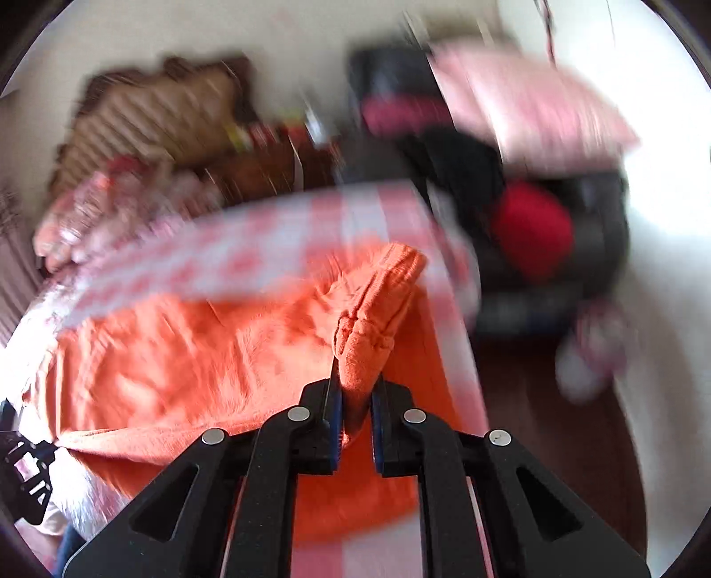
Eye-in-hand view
The pants @ (187, 356) appear at a camera distance of 236 mm.
The scene depth at pixel (277, 104) is 1146 mm.
Seen from the camera, pixel (489, 452) lies at a depth of 62 mm.
